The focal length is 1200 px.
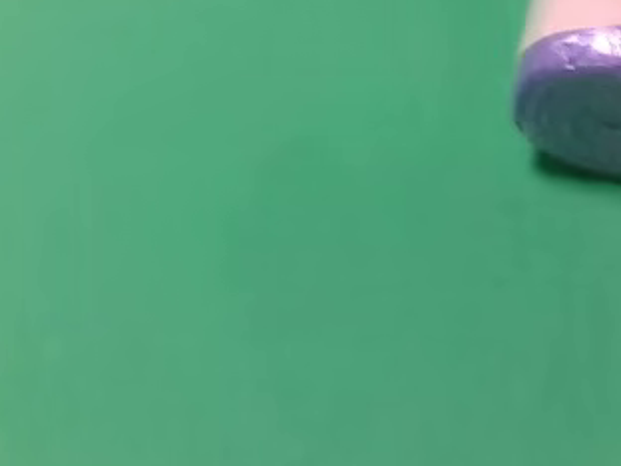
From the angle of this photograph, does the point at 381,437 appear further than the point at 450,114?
No

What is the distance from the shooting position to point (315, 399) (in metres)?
0.364

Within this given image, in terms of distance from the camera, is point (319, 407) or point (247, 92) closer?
point (319, 407)

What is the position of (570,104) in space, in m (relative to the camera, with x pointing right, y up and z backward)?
(0.079, 0.039, -0.362)

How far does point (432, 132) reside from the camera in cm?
40.6

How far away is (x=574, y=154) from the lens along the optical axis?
0.384m

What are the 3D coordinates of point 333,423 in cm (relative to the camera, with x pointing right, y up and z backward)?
(0.7, -5.6, -36.0)

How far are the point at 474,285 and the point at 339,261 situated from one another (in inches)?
1.72

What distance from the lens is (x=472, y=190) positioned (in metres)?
0.395

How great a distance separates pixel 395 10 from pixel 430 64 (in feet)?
0.088

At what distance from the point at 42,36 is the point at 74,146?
0.162 ft

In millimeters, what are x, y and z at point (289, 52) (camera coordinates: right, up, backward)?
(-7, 64, -425)

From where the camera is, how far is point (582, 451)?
13.82 inches

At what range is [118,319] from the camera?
1.247ft

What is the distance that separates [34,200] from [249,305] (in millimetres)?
82

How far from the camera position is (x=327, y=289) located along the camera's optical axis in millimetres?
380

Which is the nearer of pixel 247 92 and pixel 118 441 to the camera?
pixel 118 441

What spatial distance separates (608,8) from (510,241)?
81 mm

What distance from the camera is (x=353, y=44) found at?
1.396 ft

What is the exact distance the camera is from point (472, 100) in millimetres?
411

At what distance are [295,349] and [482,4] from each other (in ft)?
0.485
